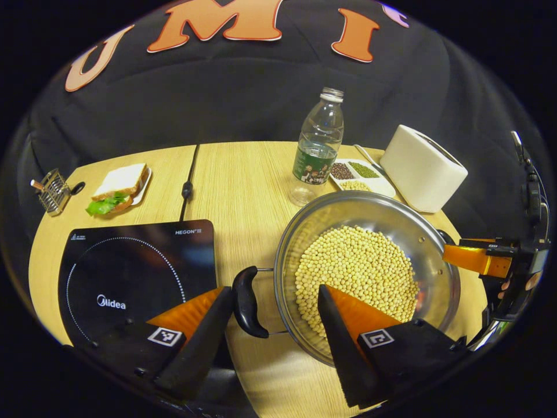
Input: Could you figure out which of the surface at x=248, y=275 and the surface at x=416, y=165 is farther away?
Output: The surface at x=416, y=165 is deeper.
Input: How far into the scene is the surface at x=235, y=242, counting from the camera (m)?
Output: It's 0.279 m away.
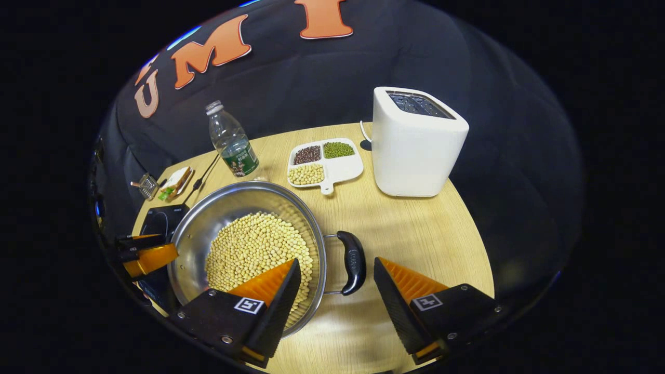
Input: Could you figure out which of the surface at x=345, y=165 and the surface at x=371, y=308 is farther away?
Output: The surface at x=345, y=165 is deeper.
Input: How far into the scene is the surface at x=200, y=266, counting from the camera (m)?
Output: It's 0.203 m away.
